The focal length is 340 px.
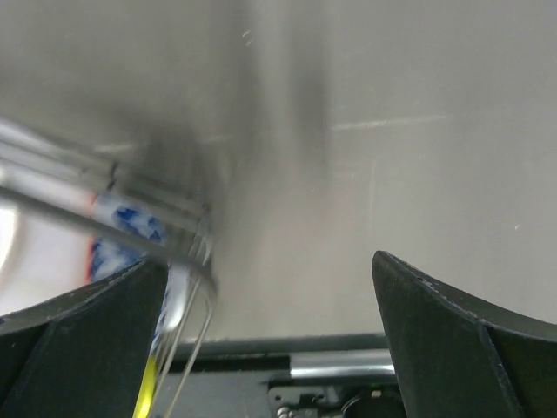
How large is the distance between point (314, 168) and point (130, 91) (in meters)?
0.131

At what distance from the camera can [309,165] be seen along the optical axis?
23.4 cm

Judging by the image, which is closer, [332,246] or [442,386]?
[442,386]

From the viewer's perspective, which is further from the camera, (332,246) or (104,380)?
(332,246)

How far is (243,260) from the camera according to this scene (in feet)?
0.887

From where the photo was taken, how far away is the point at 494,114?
213 mm

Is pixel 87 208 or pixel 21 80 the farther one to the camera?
pixel 21 80

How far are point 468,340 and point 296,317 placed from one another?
0.748 ft

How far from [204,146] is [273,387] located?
0.234 meters

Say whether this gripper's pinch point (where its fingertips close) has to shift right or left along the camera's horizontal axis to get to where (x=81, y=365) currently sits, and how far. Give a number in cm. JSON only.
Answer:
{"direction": "left", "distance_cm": 4.5}

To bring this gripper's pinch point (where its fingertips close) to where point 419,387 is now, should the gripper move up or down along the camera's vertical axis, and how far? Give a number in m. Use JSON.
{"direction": "down", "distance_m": 0.032}

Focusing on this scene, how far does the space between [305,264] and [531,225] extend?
16.7cm

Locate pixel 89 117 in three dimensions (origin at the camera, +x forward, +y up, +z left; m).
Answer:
(0.226, 0.063, 0.127)

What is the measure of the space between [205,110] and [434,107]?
14.6 centimetres

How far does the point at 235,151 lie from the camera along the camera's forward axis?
232 millimetres

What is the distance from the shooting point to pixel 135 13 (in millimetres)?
199

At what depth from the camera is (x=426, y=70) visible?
0.672 ft

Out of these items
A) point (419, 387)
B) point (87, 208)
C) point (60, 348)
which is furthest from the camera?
point (87, 208)

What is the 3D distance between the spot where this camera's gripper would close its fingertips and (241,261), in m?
0.126

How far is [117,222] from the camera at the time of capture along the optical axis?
0.530ft

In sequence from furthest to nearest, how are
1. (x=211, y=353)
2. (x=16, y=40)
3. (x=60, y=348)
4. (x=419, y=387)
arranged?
(x=211, y=353)
(x=16, y=40)
(x=419, y=387)
(x=60, y=348)

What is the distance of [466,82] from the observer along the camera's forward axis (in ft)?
0.676

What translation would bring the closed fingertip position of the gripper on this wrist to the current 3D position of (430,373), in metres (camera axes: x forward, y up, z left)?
(-0.055, -0.025, -0.046)

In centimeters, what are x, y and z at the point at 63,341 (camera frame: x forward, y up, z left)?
(7.6, -2.9, 4.8)

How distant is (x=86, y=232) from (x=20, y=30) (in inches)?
6.02

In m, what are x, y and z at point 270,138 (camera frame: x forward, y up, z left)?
(0.227, 0.049, 0.005)

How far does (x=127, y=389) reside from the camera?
0.356 ft
